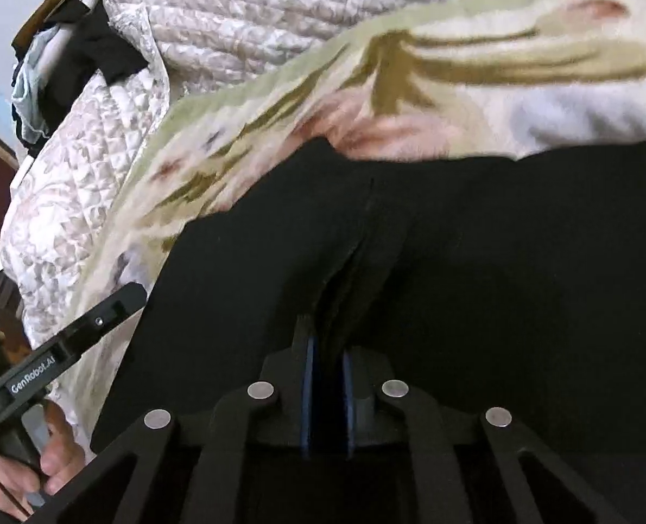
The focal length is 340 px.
The segment joining the surface at (187, 102) and the surface at (80, 195) has a length of 0.229 meters.
Looking through the camera, the pants at (515, 256) is about 0.103 meters away.
The estimated depth of the surface at (508, 99) from the camera is 0.154 meters.
The surface at (187, 102) appears at a camera distance of 0.472 meters.
From the viewpoint of this photo, the surface at (400, 17) is 0.270 meters away.
Comparing how far the surface at (516, 247) and the surface at (80, 195) are from the camera, the farther is the surface at (80, 195).
In this image, the depth of the surface at (396, 238) is roughly 0.131 meters.
